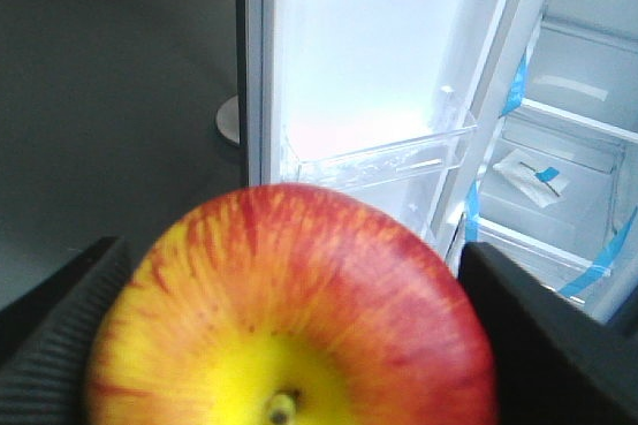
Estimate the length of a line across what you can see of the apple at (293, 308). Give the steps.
Actual size ~ 5.8 cm
Opposite edges: (111, 308), (471, 308)
Apparent size = 471 - 111 = 360 px
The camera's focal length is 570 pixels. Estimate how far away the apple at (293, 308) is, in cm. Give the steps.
Distance = focal length * actual size / apparent size = 570 * 5.8 / 360 = 9.2 cm
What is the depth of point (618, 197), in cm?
122.4
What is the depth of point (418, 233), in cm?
99.8
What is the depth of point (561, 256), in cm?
113.0
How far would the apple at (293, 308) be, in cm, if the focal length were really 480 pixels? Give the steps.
Distance = focal length * actual size / apparent size = 480 * 5.8 / 360 = 7.7 cm
